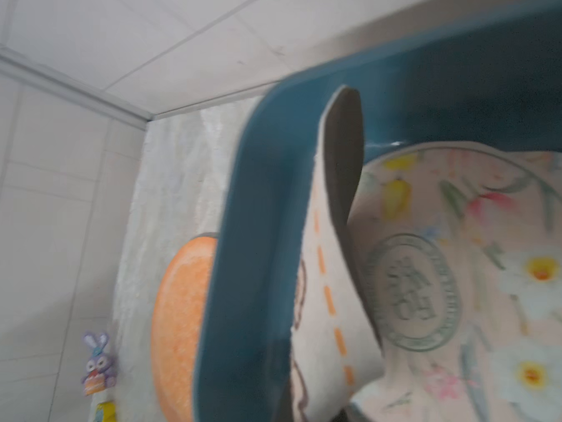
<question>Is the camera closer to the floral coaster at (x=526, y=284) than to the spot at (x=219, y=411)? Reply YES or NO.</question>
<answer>YES</answer>
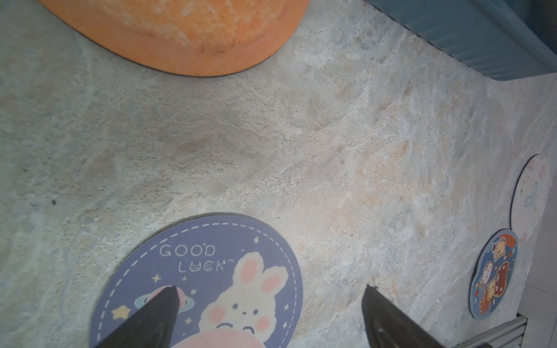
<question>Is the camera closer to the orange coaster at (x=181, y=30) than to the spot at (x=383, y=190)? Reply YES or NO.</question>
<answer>YES</answer>
